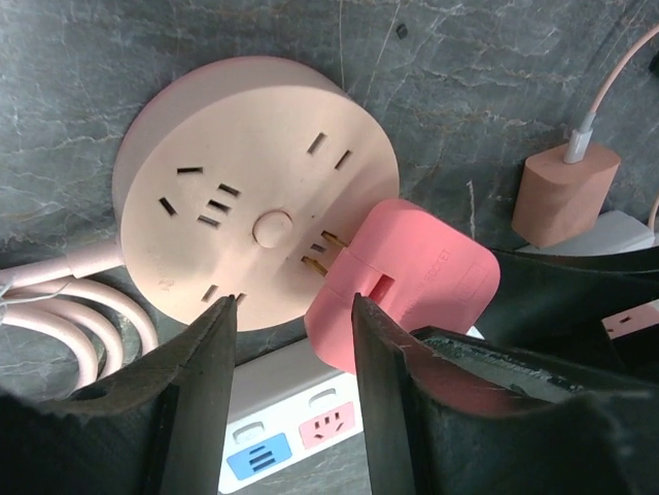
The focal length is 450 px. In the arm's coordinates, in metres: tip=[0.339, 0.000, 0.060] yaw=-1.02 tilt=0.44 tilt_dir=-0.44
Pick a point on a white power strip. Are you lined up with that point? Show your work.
White power strip: pixel (289, 414)
Where the gripper would land: (272, 265)
Gap right in the picture ≈ 0.006 m
Gap up in the picture ≈ -0.105 m
Picture right, in the arm's axes = (cos(yaw), sin(yaw)) = (cos(-1.02), sin(-1.02)) = (0.523, -0.852)
Picture up, in the arm's axes = (-sin(yaw), cos(yaw)) = (0.852, 0.523)
Move = gap right · picture right + gap up · picture up = 0.006 · (0.523, -0.852) + (-0.105) · (0.852, 0.523) = (-0.086, -0.060) m
Goal = tip + move = (0.339, 0.000) + (-0.086, -0.060) = (0.253, -0.060) m
Distance to move = √((-0.086)² + (-0.060)²) = 0.105 m
Lined up (within 0.02 m)? 0.105 ≥ 0.02, so no
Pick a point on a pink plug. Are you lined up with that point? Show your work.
Pink plug: pixel (403, 279)
Where the gripper would land: (272, 265)
Gap right in the picture ≈ 0.038 m
Gap up in the picture ≈ 0.003 m
Picture right, in the arm's axes = (cos(yaw), sin(yaw)) = (cos(-1.02), sin(-1.02)) = (0.523, -0.852)
Picture up, in the arm's axes = (-sin(yaw), cos(yaw)) = (0.852, 0.523)
Move = gap right · picture right + gap up · picture up = 0.038 · (0.523, -0.852) + 0.003 · (0.852, 0.523) = (0.022, -0.031) m
Goal = tip + move = (0.339, 0.000) + (0.022, -0.031) = (0.361, -0.031) m
Distance to move = √(0.022² + (-0.031)²) = 0.038 m
Lined up (within 0.02 m)? 0.038 ≥ 0.02, so no
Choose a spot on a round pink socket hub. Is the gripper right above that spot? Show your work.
Round pink socket hub: pixel (248, 186)
Where the gripper would land: (272, 265)
Gap right in the picture ≈ -0.008 m
Gap up in the picture ≈ 0.035 m
Picture right, in the arm's axes = (cos(yaw), sin(yaw)) = (cos(-1.02), sin(-1.02)) = (0.523, -0.852)
Picture up, in the arm's axes = (-sin(yaw), cos(yaw)) = (0.852, 0.523)
Move = gap right · picture right + gap up · picture up = -0.008 · (0.523, -0.852) + 0.035 · (0.852, 0.523) = (0.026, 0.025) m
Goal = tip + move = (0.339, 0.000) + (0.026, 0.025) = (0.365, 0.025) m
Distance to move = √(0.026² + 0.025²) = 0.036 m
Lined up (within 0.02 m)? 0.036 ≥ 0.02, so no
